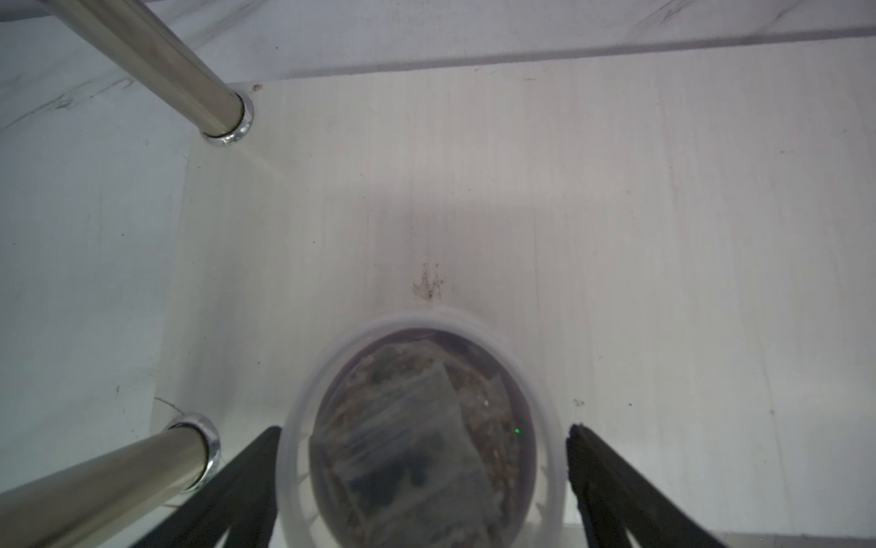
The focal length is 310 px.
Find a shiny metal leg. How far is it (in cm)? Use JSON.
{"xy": [120, 25], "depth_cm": 10.9}
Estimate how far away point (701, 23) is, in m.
0.222
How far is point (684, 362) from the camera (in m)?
0.128
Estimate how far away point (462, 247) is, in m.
0.144
